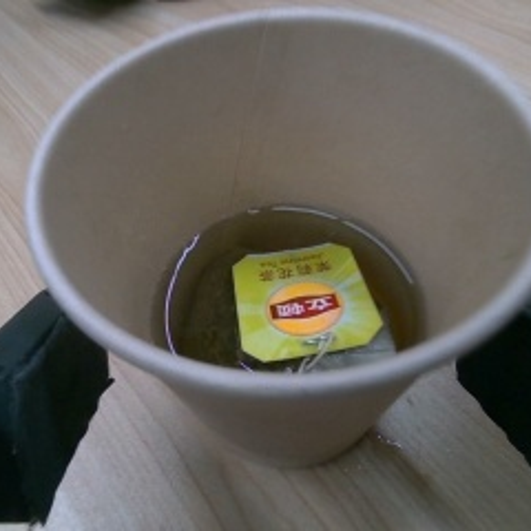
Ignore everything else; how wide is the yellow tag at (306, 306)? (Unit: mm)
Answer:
~26 millimetres
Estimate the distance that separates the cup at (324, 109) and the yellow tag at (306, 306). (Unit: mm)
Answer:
~42 millimetres
